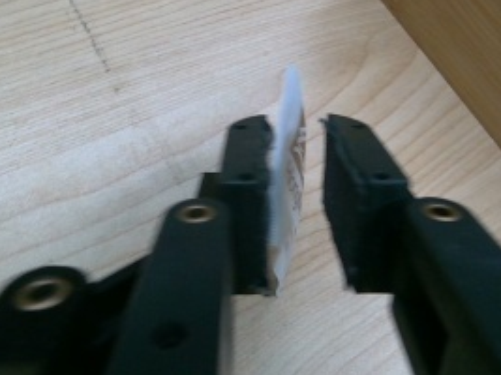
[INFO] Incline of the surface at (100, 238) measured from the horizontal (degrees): 0°
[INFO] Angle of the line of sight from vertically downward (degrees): 22°
